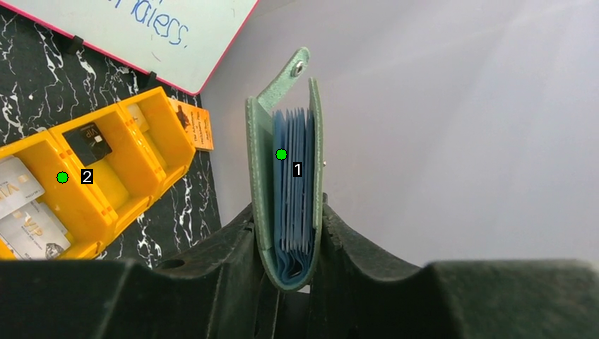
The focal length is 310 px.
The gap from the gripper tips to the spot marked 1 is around 42 mm.
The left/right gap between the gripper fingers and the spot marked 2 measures 293 mm to the left.
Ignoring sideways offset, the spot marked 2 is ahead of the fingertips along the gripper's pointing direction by 159 mm.
